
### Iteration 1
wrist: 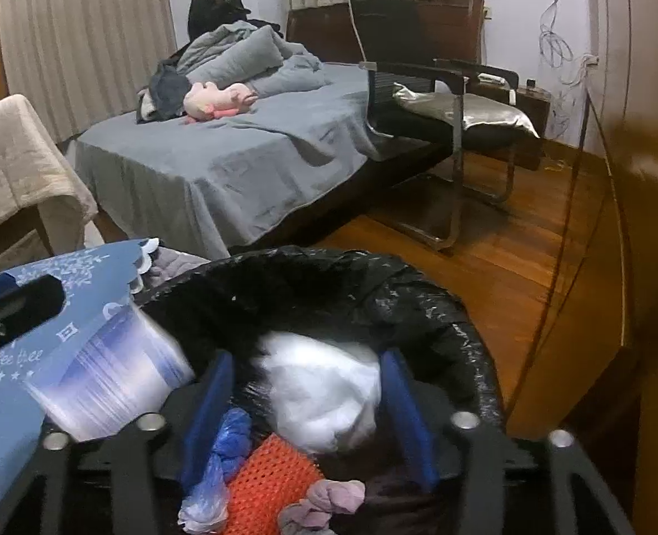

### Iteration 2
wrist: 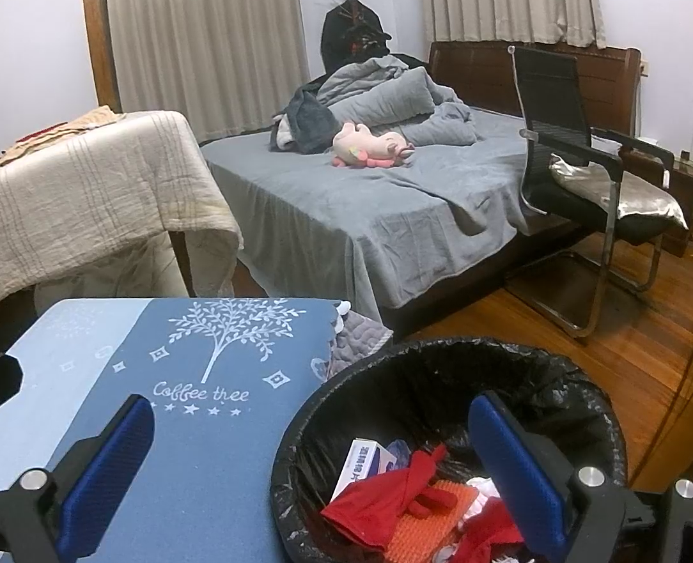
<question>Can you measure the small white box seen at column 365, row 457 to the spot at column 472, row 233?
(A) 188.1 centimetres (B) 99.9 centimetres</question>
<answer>(B)</answer>
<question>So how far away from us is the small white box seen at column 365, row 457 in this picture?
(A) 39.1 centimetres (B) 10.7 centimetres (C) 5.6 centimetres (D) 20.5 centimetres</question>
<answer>(A)</answer>
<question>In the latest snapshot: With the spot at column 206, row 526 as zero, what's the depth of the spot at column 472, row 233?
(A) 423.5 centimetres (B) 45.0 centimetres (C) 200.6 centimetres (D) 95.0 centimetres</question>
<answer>(D)</answer>
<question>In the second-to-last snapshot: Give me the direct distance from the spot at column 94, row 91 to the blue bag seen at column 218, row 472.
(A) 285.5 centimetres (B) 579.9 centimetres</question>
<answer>(A)</answer>
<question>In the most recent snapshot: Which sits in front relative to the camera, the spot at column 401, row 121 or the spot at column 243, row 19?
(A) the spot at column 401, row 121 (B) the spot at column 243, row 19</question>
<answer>(A)</answer>
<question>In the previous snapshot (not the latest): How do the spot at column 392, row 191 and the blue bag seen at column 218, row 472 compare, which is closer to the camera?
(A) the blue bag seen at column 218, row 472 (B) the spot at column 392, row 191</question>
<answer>(A)</answer>
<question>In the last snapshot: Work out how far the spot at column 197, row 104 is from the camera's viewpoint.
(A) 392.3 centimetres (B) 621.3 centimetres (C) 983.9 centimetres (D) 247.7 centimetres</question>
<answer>(D)</answer>
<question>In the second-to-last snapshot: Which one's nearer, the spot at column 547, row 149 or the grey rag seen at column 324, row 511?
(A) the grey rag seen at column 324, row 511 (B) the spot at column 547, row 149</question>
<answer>(A)</answer>
